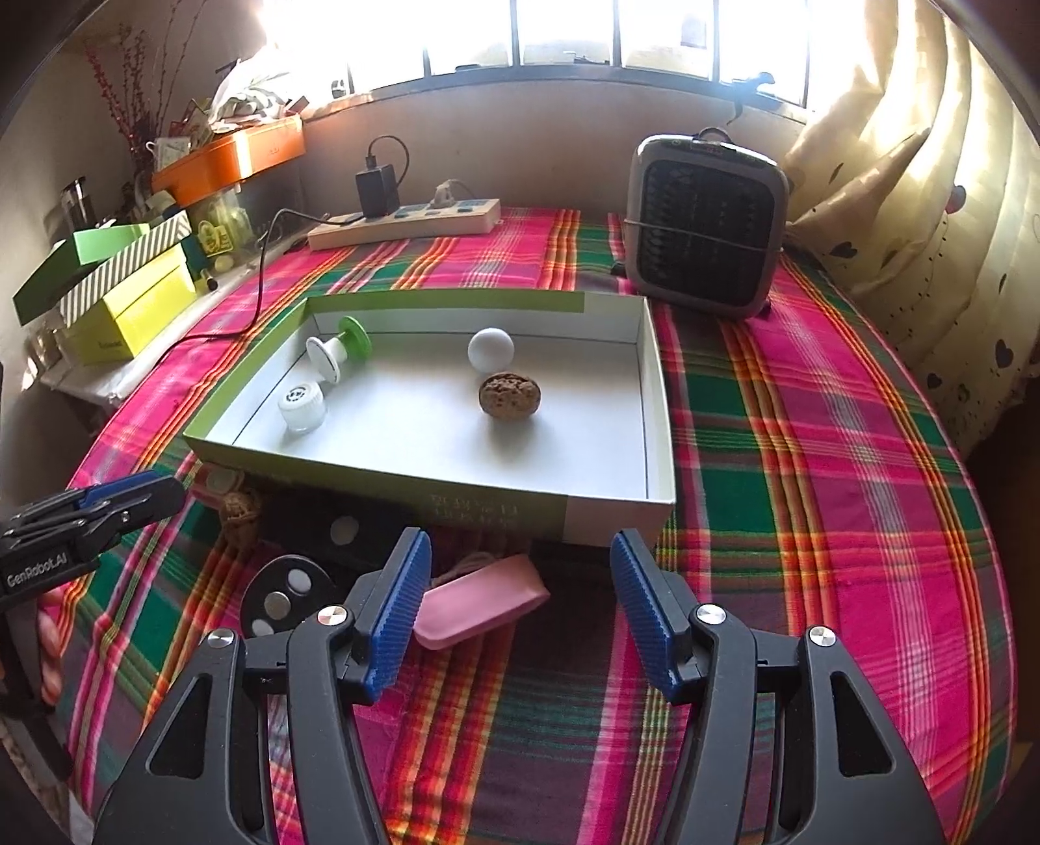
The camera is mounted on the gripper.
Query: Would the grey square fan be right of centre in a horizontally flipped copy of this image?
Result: no
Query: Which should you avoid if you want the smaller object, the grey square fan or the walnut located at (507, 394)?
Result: the grey square fan
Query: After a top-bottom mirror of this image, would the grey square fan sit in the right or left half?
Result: right
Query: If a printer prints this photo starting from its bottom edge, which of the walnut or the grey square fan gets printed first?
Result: the walnut
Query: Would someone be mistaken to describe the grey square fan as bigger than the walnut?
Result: no
